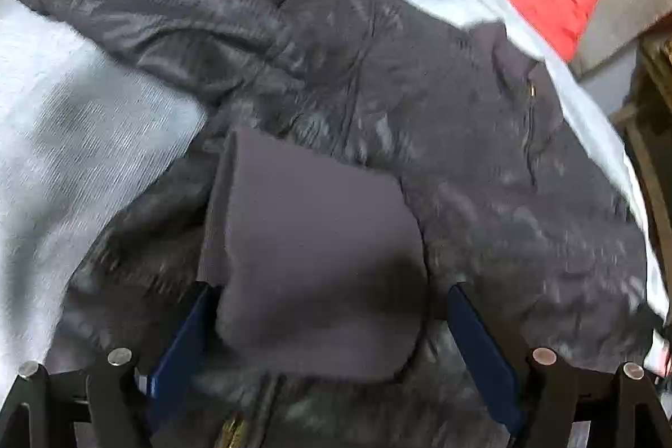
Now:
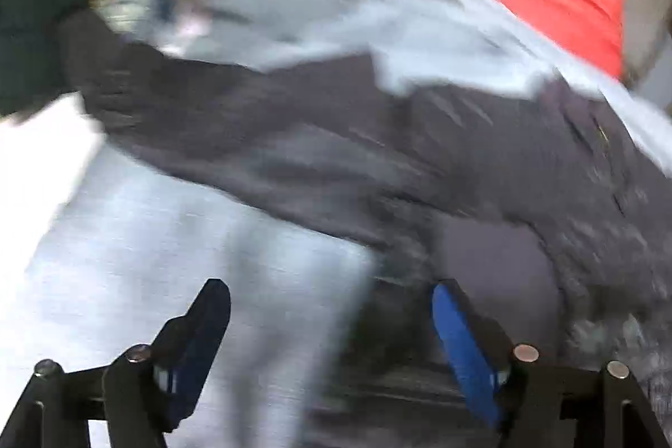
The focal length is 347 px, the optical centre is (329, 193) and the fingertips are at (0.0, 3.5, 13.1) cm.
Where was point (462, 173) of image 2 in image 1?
[355, 63]
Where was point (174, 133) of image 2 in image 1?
out of view
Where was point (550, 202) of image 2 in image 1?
[452, 128]
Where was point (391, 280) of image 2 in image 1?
[207, 144]
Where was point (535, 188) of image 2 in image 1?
[439, 108]
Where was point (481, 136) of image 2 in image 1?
[390, 39]
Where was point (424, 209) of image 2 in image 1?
[275, 72]
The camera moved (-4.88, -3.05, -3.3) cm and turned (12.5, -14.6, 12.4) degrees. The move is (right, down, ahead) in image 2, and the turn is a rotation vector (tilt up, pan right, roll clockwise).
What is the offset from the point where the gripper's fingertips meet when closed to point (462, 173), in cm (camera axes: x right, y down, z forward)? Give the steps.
Same point in image 1: (355, 63)
Lens distortion: too large to triangulate
Estimated depth: about 23.4 cm
Right of the camera: about 9.5 cm
Down from the camera: about -1.4 cm
From the fingertips = (right, down, depth) - fingertips = (9.5, -1.4, 23.4) - (0.0, 3.5, 13.1) = (9.5, -4.9, 10.3) cm
Would the fingertips close on that exact spot? no
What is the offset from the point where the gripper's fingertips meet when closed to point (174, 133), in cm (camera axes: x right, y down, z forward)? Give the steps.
Same point in image 1: out of view, so can't triangulate
Estimated depth: about 25.7 cm
Right of the camera: about -12.5 cm
Down from the camera: about -4.8 cm
From the fingertips = (right, down, depth) - fingertips = (-12.5, -4.8, 25.7) - (0.0, 3.5, 13.1) = (-12.5, -8.3, 12.6) cm
Would the fingertips close on that exact spot? no
